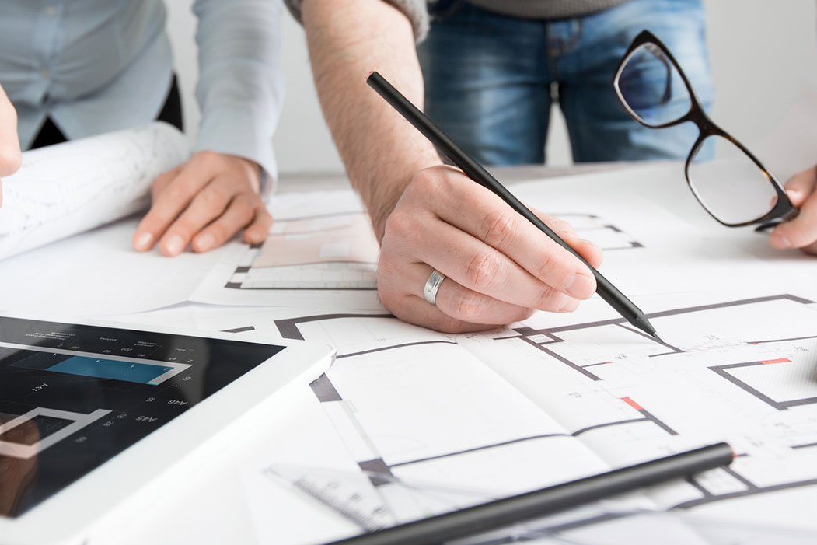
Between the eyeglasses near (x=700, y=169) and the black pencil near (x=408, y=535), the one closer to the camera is the black pencil.
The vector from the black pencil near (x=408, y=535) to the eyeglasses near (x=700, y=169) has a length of 0.387m.
